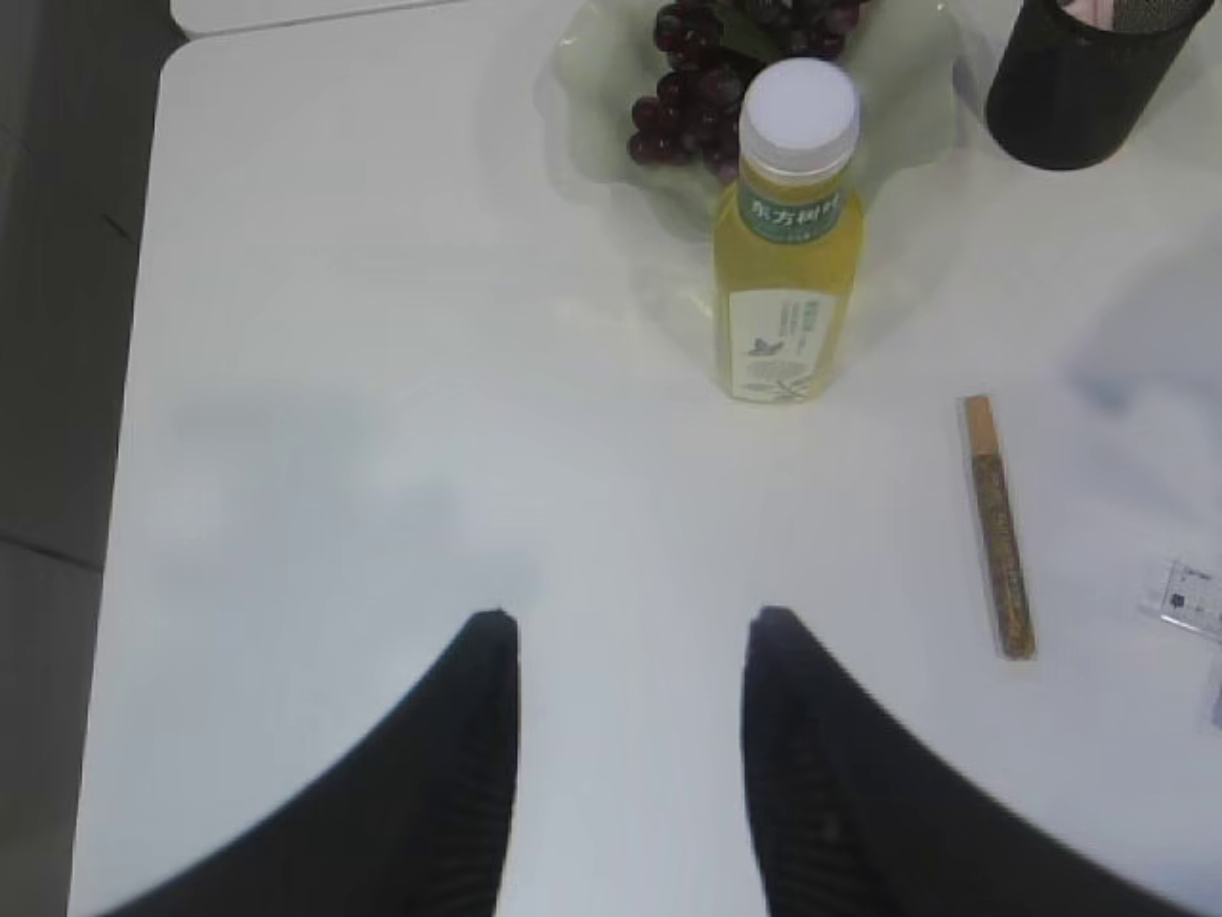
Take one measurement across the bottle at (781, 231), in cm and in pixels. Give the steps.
True span ≈ 5.8 cm
Endpoints: (715, 231), (862, 231)
Apparent span = 862 - 715 = 147 px
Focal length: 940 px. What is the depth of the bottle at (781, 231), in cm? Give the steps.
Distance from the camera = focal length × true span / apparent span = 940 × 5.8 / 147 = 37.1 cm
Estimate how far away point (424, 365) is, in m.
0.528
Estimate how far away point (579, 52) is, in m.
0.531
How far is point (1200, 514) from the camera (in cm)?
45.2
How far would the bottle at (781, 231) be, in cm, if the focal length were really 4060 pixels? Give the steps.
Distance from the camera = focal length × true span / apparent span = 4060 × 5.8 / 147 = 160.2 cm
